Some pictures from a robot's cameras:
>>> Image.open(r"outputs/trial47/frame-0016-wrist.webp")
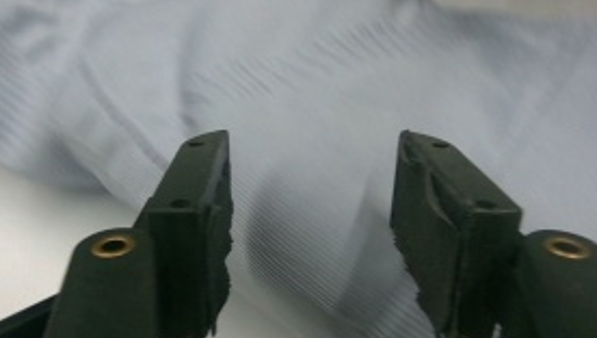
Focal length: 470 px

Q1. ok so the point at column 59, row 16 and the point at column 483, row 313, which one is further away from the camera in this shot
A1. the point at column 59, row 16

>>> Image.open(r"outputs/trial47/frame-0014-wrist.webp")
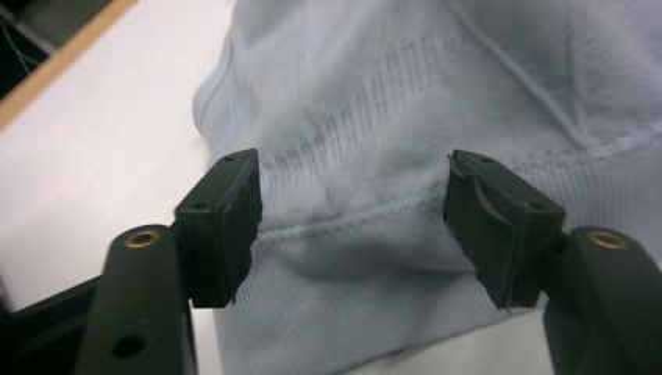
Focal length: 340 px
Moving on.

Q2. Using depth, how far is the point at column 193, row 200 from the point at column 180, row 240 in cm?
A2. 0.9 cm

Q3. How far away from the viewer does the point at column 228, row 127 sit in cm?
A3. 17.8 cm

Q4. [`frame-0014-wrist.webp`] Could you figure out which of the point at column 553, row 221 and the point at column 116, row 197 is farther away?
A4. the point at column 116, row 197

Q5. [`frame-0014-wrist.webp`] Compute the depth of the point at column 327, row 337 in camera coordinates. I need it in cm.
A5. 11.1 cm

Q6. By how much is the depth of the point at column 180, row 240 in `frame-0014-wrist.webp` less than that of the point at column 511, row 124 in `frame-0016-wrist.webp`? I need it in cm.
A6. 8.8 cm

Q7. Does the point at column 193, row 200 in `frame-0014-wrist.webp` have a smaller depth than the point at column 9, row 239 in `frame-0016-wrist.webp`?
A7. yes

